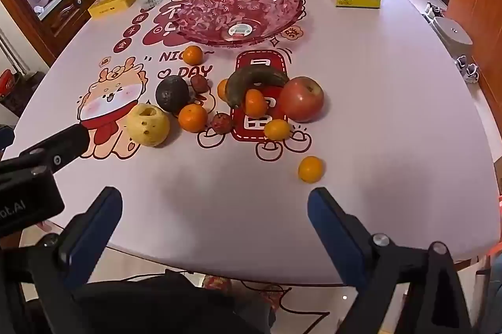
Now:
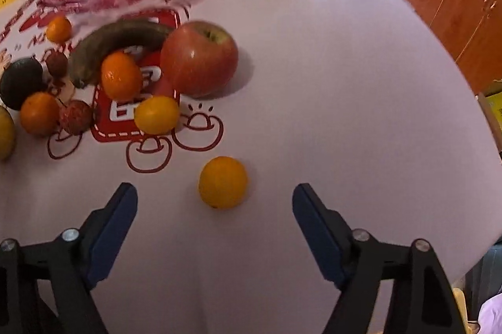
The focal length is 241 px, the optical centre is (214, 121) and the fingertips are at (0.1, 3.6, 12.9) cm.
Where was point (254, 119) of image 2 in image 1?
[329, 138]
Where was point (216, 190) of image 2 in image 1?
[306, 173]
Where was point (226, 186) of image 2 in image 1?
[312, 172]
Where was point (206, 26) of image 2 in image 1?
[308, 82]
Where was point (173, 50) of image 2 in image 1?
[289, 95]
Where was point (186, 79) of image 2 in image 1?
[295, 112]
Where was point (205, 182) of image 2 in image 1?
[301, 169]
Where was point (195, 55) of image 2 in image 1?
[302, 99]
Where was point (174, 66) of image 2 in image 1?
[289, 104]
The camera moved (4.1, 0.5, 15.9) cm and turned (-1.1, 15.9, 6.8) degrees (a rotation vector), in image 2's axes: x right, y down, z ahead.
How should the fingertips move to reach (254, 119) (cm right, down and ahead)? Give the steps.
In image 1: (329, 138)
Lens distortion: small
Corrected for the turn = (329, 138) rotated by (1.1, -15.9, -6.8) degrees = (256, 123)
Disparity in y = 123 - 119 = 4 px, too small to triangulate
Depth by eye ~ 20.2 cm
Right of the camera = (x - centre x) * depth / focal length = (254 - 214) * 20.2 / 241 = 3.4 cm
Down from the camera = (y - centre y) * depth / focal length = (119 - 121) * 20.2 / 241 = -0.2 cm
From the fingertips = (right, down, depth) - fingertips = (3.4, -0.2, 20.2) - (0.1, 3.6, 12.9) = (3.3, -3.8, 7.3) cm
Would closing now pinch that exact spot? no
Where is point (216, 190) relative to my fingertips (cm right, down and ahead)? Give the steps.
In image 1: (306, 173)
Lens distortion: small
Corrected for the turn = (306, 173) rotated by (1.1, -15.9, -6.8) degrees = (240, 158)
Disparity in y = 158 - 190 = -32 px
Pixels from centre = 158 - 121 = 37 px
Depth = (focal length * move down - pixels from centre * move ahead) / disparity = (241 * 0.5 - 37 * 15.9) / (-32) = (120.5 - 588.3) / (-32) = -467.8 / (-32) = 14.6 cm
Right of the camera = (x - centre x) * depth / focal length = (216 - 214) * 14.6 / 241 = 0.1 cm
Down from the camera = (y - centre y) * depth / focal length = (190 - 121) * 14.6 / 241 = 4.2 cm
From the fingertips = (right, down, depth) - fingertips = (0.1, 4.2, 14.6) - (0.1, 3.6, 12.9) = (0.0, 0.6, 1.7) cm
Would closing now pinch that exact spot? maybe
